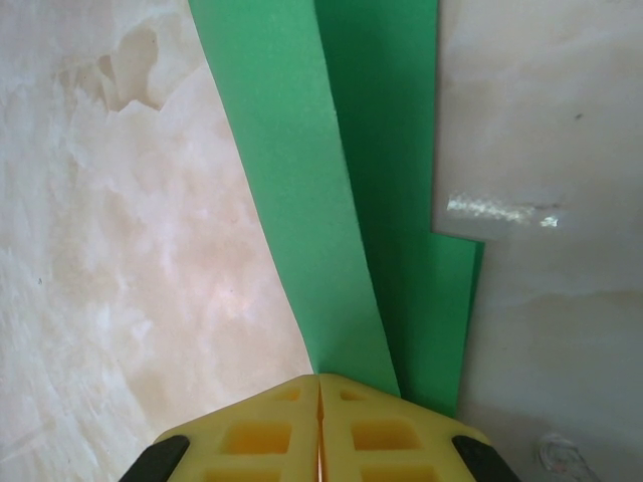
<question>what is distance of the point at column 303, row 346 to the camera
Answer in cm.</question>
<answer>Approx. 9.9 cm.</answer>
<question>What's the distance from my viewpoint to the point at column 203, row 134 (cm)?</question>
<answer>Approx. 11.5 cm.</answer>
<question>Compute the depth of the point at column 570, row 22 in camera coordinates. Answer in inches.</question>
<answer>Approx. 2.4 in.</answer>
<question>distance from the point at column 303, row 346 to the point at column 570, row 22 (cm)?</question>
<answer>Approx. 8.3 cm.</answer>
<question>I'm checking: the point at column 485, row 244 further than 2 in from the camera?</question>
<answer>Yes.</answer>
